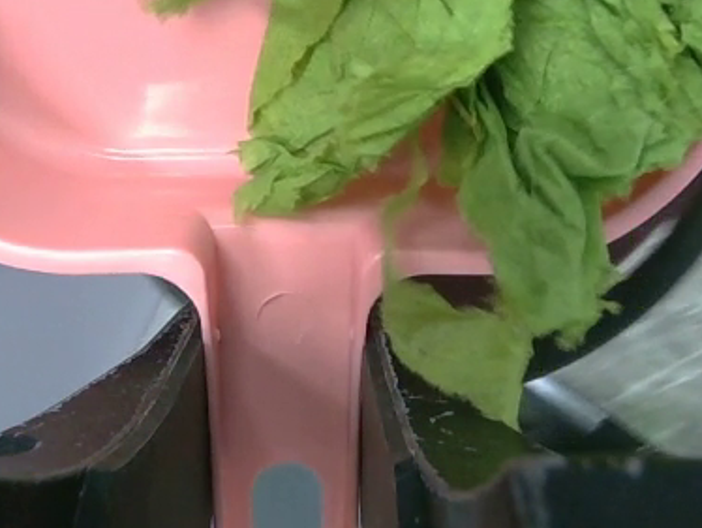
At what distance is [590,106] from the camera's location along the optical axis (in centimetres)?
10.7

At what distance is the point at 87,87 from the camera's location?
0.13m

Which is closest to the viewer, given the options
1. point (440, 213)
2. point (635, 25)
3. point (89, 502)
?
point (89, 502)

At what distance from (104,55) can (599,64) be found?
0.273ft

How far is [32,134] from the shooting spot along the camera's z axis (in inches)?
5.02

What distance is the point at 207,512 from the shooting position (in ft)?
0.40

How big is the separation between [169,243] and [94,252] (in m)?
0.01

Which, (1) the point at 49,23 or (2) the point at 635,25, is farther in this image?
(1) the point at 49,23

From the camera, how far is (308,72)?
0.371ft

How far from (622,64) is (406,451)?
0.07 meters

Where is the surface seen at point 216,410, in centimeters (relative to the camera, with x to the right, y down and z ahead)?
(-2.2, 2.4, 12.1)

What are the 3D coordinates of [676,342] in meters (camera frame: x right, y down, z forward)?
(0.181, 0.043, 0.416)

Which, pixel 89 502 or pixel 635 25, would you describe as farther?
pixel 635 25

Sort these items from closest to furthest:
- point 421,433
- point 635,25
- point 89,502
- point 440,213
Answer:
point 89,502 → point 421,433 → point 635,25 → point 440,213

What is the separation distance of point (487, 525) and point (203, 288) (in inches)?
3.04

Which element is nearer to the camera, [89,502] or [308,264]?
[89,502]

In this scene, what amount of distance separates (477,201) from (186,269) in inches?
1.79

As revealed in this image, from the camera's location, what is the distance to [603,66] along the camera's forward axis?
0.348ft

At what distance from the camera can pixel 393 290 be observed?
0.387ft

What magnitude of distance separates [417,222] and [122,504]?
2.70 inches

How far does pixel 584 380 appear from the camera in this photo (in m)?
0.44

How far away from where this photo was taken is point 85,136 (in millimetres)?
130

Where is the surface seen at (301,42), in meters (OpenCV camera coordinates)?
(-0.008, -0.034, 0.111)
